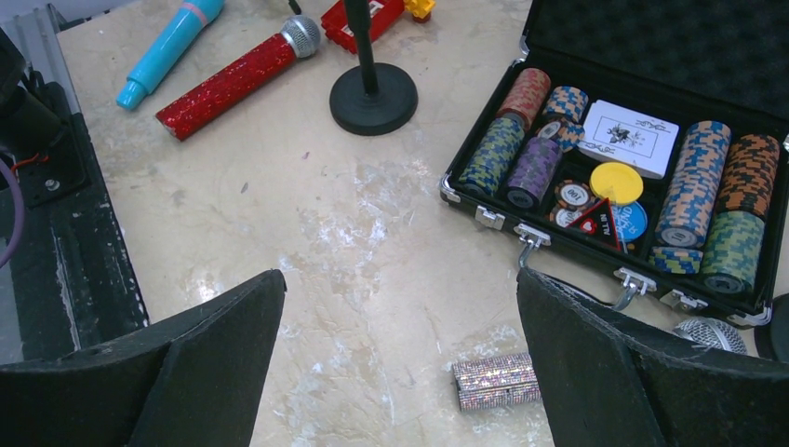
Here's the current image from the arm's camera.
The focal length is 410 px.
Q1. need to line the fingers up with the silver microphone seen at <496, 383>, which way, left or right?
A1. right

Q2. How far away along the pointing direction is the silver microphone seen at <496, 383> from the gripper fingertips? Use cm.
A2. 4.6 cm

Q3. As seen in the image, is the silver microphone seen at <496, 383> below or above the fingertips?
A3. below

